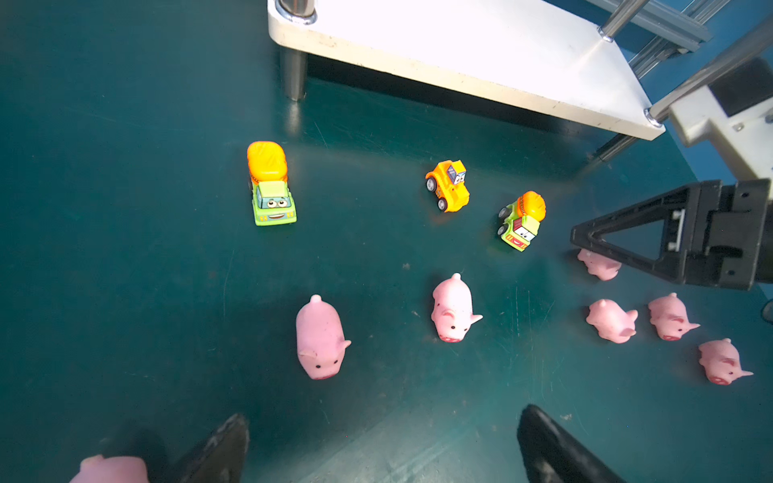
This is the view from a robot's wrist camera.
If the small pink plastic pig at 323,344 drifted to the right in the image and the orange vehicle at 447,176 didn't move, would the two get closer horizontally?
Answer:
yes
A sideways reach starts at the small pink plastic pig at 323,344 and ends at the orange vehicle at 447,176. Which image direction is that, right or left?
Answer:
right
Would the orange vehicle at 447,176 need a longer hook than the small pink plastic pig at 323,344 to pull it in to the camera?
Answer:
yes
